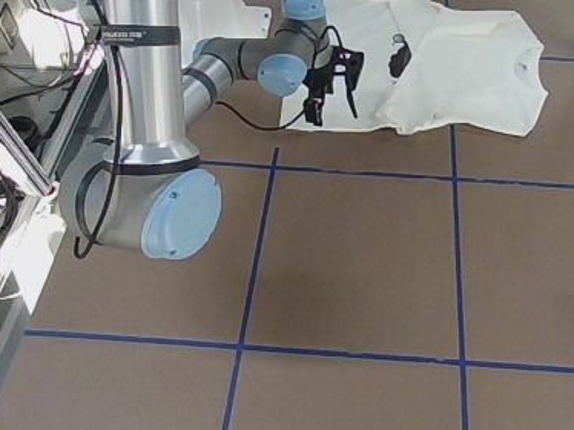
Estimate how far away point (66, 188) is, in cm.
72.8
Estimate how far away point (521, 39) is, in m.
1.495
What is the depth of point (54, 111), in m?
2.291
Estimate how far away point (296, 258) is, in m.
1.120
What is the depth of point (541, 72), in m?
1.421
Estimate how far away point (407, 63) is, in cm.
142.4
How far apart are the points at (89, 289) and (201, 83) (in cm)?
46.7
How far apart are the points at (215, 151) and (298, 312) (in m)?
0.432
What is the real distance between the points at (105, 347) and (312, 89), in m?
0.624
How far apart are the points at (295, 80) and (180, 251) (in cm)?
39.2
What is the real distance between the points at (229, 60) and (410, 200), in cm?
46.8
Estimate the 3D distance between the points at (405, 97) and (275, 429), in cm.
78.6
